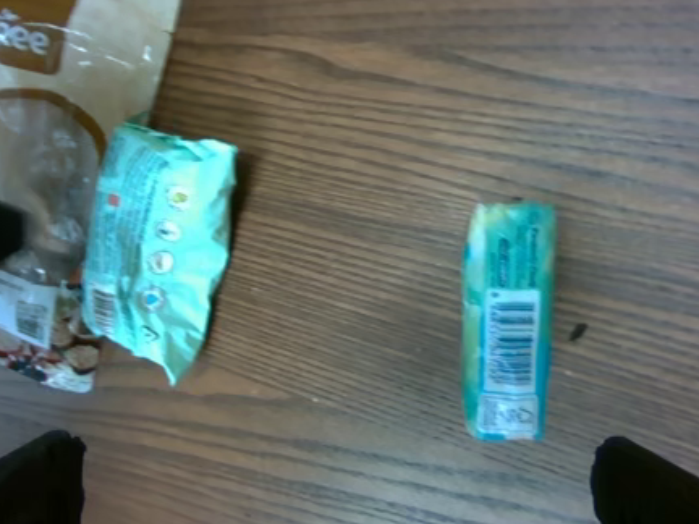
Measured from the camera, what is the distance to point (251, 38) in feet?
0.81

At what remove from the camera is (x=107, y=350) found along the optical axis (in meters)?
0.29

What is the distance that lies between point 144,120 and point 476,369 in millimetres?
209

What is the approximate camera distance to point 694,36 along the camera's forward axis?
182mm

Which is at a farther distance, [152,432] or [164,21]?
[152,432]

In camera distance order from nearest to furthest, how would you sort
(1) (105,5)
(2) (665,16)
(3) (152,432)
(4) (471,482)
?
(2) (665,16) → (4) (471,482) → (1) (105,5) → (3) (152,432)

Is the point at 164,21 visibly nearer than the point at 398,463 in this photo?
No

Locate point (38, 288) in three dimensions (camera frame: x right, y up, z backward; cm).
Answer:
(-15.9, -1.4, -26.6)

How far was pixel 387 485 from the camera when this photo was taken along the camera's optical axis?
23.5 centimetres

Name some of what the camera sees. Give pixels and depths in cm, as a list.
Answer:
- small teal bar (508, 319): 16.0 cm

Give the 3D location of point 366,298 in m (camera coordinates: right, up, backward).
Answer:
(0.007, -0.016, -0.233)

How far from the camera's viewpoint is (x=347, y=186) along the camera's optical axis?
0.23 m

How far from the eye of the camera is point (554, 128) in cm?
20.0

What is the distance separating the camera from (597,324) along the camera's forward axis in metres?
0.20

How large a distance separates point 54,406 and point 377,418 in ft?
0.68

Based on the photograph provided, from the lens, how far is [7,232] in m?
0.19

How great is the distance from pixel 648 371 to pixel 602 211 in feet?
0.20

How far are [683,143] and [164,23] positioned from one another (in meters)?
0.23
